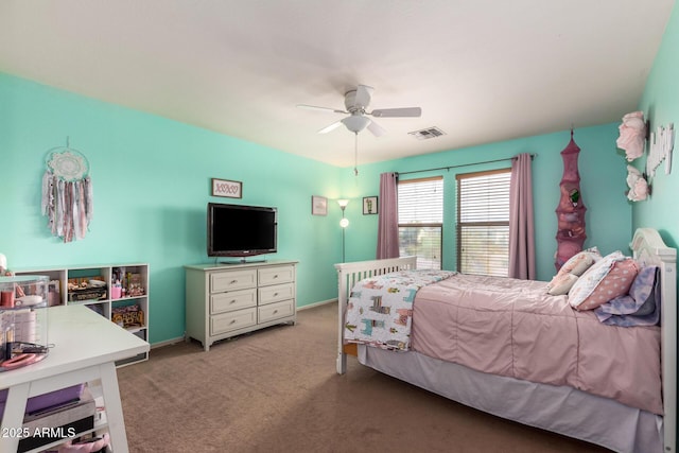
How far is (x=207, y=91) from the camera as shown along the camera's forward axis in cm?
273

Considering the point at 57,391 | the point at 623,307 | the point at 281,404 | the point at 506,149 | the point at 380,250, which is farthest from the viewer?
the point at 380,250

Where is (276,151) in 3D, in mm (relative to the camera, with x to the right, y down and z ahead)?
(-920, -1098, 4562)

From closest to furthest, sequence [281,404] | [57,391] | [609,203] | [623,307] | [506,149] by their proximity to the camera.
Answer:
[57,391] → [623,307] → [281,404] → [609,203] → [506,149]

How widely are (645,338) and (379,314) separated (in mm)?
1510

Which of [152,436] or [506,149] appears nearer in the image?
[152,436]

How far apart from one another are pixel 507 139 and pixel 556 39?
219 centimetres

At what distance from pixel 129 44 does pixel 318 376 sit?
2797 millimetres

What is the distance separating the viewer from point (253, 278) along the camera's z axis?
12.0 ft

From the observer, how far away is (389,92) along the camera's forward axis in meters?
2.72

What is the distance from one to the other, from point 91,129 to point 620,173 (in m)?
5.34

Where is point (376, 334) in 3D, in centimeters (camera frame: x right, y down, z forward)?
(28, 84, 243)

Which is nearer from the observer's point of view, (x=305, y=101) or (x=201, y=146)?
(x=305, y=101)

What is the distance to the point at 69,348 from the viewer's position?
40.9 inches

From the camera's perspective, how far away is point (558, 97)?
2793 mm

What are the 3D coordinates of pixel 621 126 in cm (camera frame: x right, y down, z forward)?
(228, -81, 254)

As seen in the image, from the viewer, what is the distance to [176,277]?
11.4 feet

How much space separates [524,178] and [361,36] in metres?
2.92

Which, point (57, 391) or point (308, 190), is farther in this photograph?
point (308, 190)

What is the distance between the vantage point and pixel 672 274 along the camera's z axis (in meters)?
1.46

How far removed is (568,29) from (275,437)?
3.01 meters

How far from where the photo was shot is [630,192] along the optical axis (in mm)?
2621

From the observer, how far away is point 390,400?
88.8 inches
